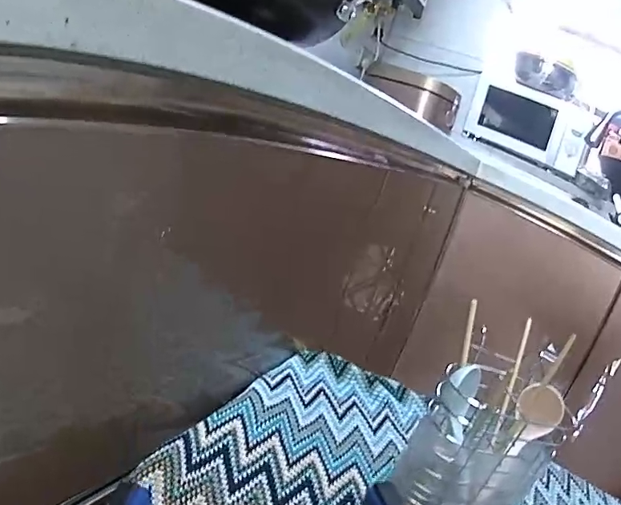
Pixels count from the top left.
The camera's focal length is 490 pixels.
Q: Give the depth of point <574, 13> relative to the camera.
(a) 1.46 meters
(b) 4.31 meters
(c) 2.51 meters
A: (a) 1.46 meters
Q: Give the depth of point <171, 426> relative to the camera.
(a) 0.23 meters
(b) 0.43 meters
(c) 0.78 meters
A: (b) 0.43 meters
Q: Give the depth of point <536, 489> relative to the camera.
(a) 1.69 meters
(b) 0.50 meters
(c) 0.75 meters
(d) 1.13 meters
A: (b) 0.50 meters
